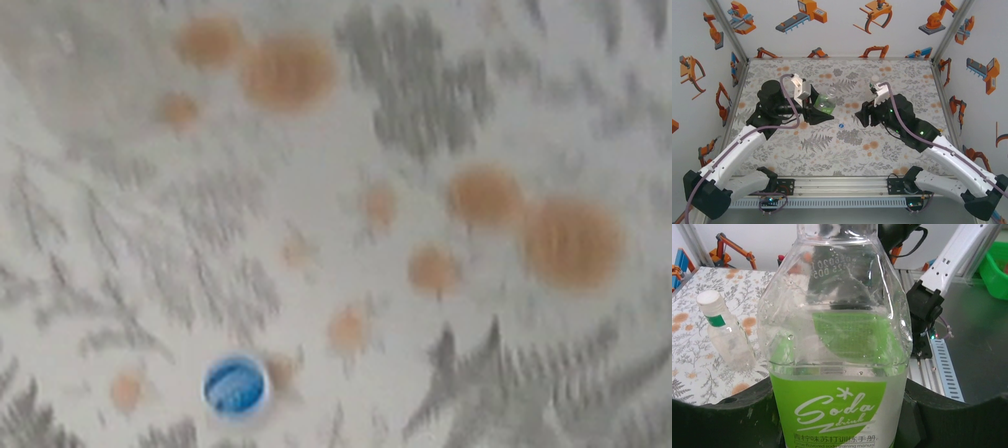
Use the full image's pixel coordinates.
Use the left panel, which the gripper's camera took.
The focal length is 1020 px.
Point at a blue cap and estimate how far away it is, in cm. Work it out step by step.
Position in the image: (236, 384)
Endpoints: (202, 388), (269, 388)
Apparent span = 269 − 202 = 67 px
True span ≈ 2.7 cm
Distance from the camera = focal length × true span ÷ apparent span = 1020 × 2.7 ÷ 67 = 41.1 cm
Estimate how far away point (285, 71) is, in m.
0.461
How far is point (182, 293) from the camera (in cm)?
43.8
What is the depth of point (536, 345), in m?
0.404
